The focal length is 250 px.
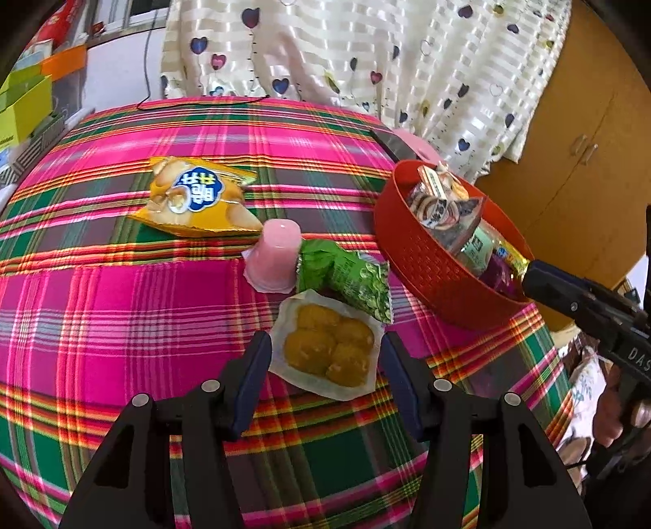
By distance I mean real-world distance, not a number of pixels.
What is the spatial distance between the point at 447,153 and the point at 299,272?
88.6 cm

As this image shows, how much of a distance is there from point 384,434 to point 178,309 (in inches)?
6.19

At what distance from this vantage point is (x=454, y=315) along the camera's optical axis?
19.5 centimetres

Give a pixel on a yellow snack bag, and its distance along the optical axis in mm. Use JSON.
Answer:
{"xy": [195, 197], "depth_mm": 151}

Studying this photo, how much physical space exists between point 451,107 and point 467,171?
27.9cm

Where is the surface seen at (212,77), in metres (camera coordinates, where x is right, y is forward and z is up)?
(-0.273, 0.427, 0.478)

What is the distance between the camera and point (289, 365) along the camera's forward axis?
13.8cm

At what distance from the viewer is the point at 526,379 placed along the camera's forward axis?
18.5 cm

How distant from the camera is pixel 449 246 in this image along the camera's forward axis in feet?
0.58

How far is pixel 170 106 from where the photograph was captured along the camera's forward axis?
1.142ft

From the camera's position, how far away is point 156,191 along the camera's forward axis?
14.9 cm

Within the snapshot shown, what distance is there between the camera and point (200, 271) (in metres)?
0.17

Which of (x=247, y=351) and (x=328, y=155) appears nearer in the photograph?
(x=247, y=351)

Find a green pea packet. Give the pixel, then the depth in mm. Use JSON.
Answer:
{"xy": [346, 276], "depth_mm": 155}

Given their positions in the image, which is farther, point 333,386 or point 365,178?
point 365,178

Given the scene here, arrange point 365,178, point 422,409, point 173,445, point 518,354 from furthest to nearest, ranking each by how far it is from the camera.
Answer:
1. point 365,178
2. point 518,354
3. point 173,445
4. point 422,409

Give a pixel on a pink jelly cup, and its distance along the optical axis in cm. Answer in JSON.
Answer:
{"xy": [274, 255], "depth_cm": 15.2}

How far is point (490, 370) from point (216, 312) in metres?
0.24

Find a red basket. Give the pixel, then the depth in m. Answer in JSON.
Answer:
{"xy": [426, 264], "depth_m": 0.188}

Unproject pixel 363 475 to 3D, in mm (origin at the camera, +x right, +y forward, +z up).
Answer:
(24, 113, -121)

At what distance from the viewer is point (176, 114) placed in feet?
1.07
